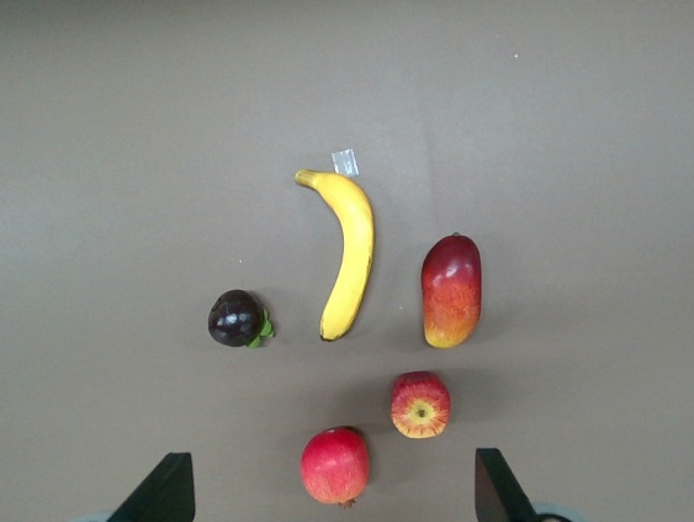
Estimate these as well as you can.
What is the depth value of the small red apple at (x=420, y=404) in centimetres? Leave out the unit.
48.5
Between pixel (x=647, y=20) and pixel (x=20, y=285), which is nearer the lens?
pixel (x=647, y=20)
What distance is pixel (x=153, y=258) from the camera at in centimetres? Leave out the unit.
56.7
